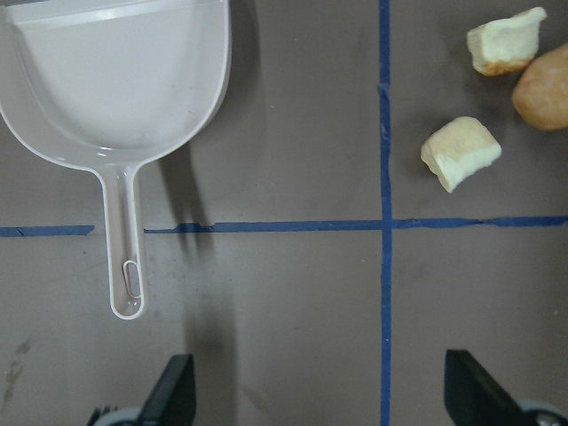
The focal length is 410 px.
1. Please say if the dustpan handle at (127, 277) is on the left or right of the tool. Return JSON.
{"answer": "left"}
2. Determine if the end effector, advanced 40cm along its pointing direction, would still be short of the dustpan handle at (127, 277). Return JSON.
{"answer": false}
